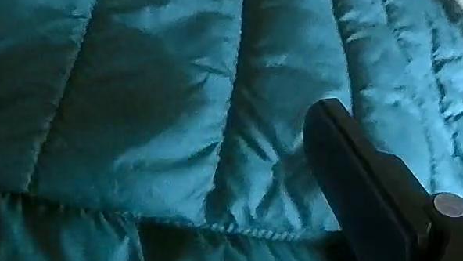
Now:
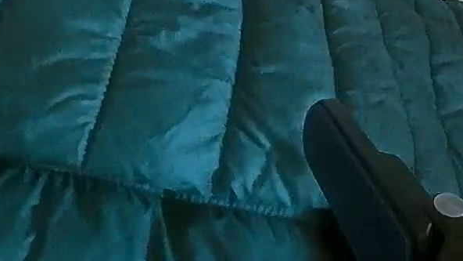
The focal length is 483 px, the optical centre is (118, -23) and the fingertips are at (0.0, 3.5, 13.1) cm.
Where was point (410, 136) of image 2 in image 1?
[426, 143]
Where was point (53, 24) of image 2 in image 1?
out of view
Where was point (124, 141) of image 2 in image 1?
[90, 153]
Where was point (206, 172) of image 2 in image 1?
[199, 193]
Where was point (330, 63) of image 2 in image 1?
[343, 56]
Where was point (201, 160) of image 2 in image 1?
[192, 177]
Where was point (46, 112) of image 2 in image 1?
out of view
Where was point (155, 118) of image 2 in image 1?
[132, 123]
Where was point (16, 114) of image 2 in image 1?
out of view
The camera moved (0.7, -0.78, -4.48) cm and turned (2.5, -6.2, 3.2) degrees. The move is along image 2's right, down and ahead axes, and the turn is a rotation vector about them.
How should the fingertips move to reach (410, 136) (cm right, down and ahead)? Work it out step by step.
Same point in image 1: (426, 143)
Lens distortion: significant, but it mostly cancels in the depth
Without the rotation = (426, 143) rotated by (-2.5, 6.2, -3.2) degrees = (522, 161)
Disparity in x = 522 - 410 = 112 px
Pixels from centre = 522 - 118 = 404 px
Depth = (focal length × move right - pixels from centre × move ahead) / disparity = (483 × 0.7 - 404 × (-4.48)) / 112 = (338.1 - (-1809.92)) / 112 = 2148.02 / 112 = 19.2 cm
Right of the camera ≈ 14.0 cm
Down from the camera ≈ 7.6 cm
Offset = (right, down, depth) - fingertips = (14.0, 7.6, 19.2) - (0.0, 3.5, 13.1) = (14.0, 4.1, 6.1) cm
Between the fingers? no
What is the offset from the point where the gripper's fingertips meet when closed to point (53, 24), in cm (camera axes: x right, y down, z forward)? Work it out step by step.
Same point in image 1: out of view, so can't triangulate
Depth by eye ≈ 17.4 cm
Right of the camera = (x - centre x) × depth / focal length = (53 - 118) × 17.4 / 483 = -2.3 cm
Down from the camera = (y - centre y) × depth / focal length = (24 - (-23)) × 17.4 / 483 = 1.7 cm
Offset = (right, down, depth) - fingertips = (-2.3, 1.7, 17.4) - (0.0, 3.5, 13.1) = (-2.3, -1.8, 4.3) cm
Between the fingers? no
